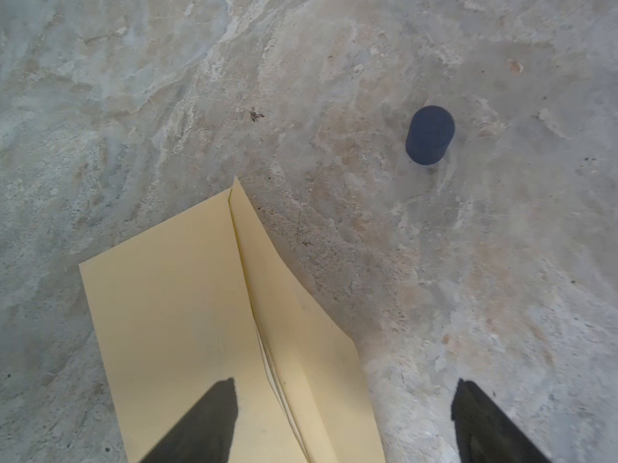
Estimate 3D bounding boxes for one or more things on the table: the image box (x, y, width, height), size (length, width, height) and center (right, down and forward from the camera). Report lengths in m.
- dark blue cylinder: [406, 106, 49, 59], [0.024, 0.024, 0.026], [0.071, -0.053, 0.181] m

